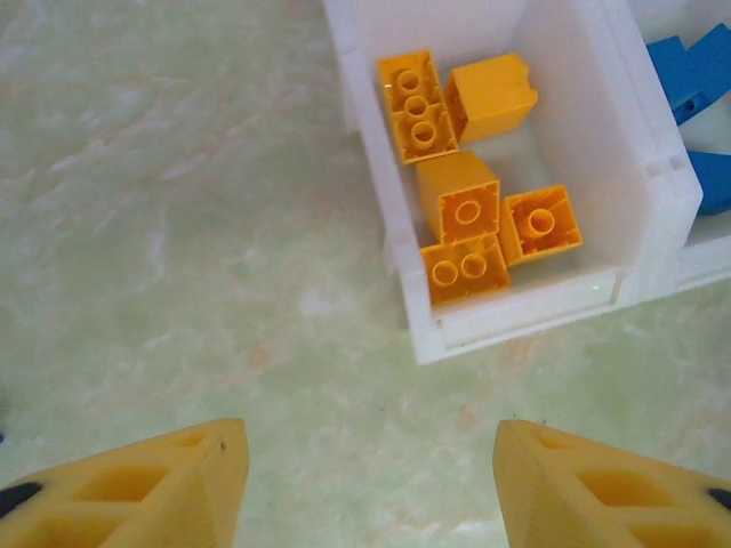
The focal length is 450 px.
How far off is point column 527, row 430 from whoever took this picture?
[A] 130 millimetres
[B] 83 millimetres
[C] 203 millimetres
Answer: B
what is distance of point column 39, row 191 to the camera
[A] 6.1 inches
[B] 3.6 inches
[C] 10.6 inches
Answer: C
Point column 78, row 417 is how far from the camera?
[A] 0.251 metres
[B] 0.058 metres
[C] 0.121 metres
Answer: A
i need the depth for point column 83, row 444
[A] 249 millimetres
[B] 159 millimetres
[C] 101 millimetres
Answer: A
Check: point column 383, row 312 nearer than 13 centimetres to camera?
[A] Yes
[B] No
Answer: B
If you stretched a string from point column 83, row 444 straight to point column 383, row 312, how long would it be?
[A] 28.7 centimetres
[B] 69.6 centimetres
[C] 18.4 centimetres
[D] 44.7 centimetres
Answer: C
